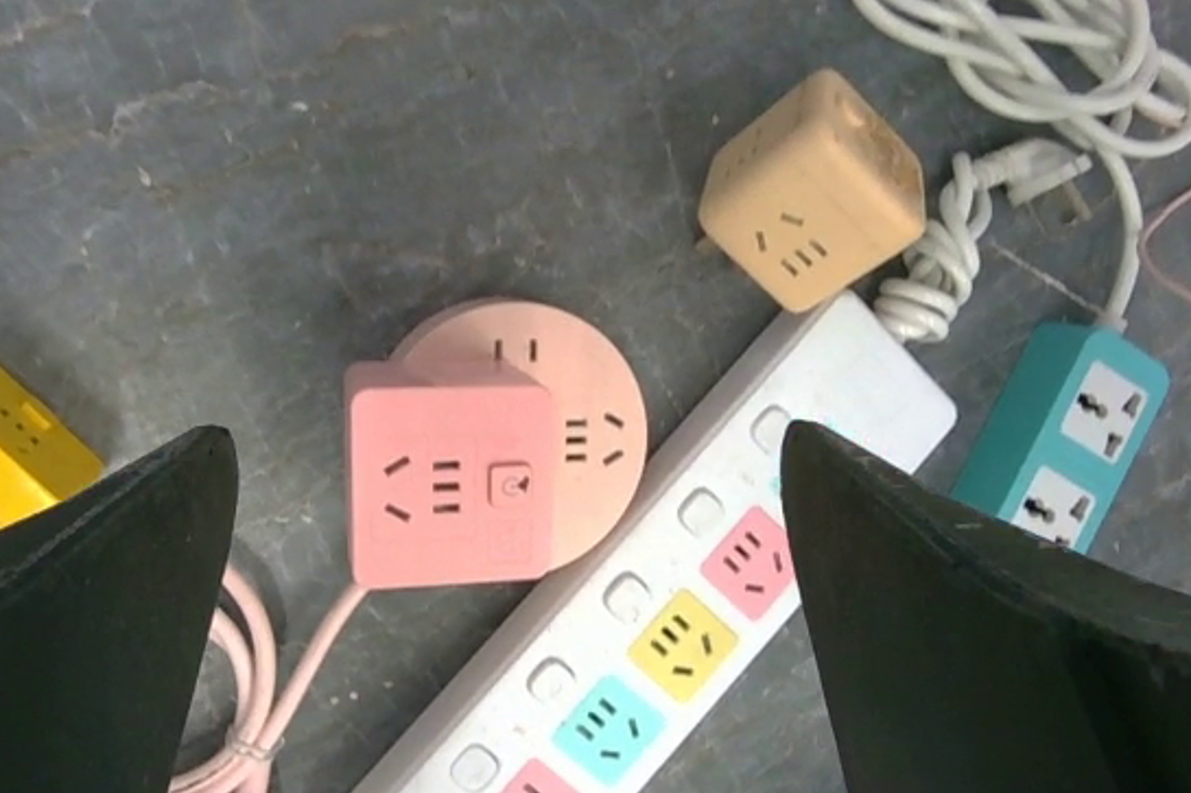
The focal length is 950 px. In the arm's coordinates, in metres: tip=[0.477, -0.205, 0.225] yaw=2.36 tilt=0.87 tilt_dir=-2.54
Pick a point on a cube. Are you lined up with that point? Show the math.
Cube: at (446, 472)
Where the gripper would land, going straight down: (412, 374)
Error right in the picture: about 0.008 m
Error up in the picture: about -0.027 m
Picture right, in the arm's axes = (cos(yaw), sin(yaw)) = (cos(2.36), sin(2.36)) = (-0.710, 0.704)
Picture up, in the arm's axes = (-sin(yaw), cos(yaw)) = (-0.704, -0.710)
Move = error right * picture right + error up * picture up = 0.008 * (-0.710, 0.704) + (-0.027) * (-0.704, -0.710) = (0.013, 0.025) m
New position = tip + move = (0.477, -0.205) + (0.013, 0.025) = (0.490, -0.180) m
Length of the move = sqrt(0.013^2 + 0.025^2) = 0.028 m
Lined up (within 0.02 m)? 0.028 >= 0.02, so no
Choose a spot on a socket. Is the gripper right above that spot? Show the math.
Socket: at (599, 396)
Where the gripper would land, going straight down: (412, 374)
Error right in the picture: about 0.073 m
Error up in the picture: about -0.014 m
Picture right, in the arm's axes = (cos(yaw), sin(yaw)) = (cos(2.36), sin(2.36)) = (-0.710, 0.704)
Picture up, in the arm's axes = (-sin(yaw), cos(yaw)) = (-0.704, -0.710)
Move = error right * picture right + error up * picture up = 0.073 * (-0.710, 0.704) + (-0.014) * (-0.704, -0.710) = (-0.042, 0.061) m
New position = tip + move = (0.477, -0.205) + (-0.042, 0.061) = (0.435, -0.144) m
Length of the move = sqrt((-0.042)^2 + 0.061^2) = 0.074 m
Lined up (within 0.02 m)? 0.074 >= 0.02, so no
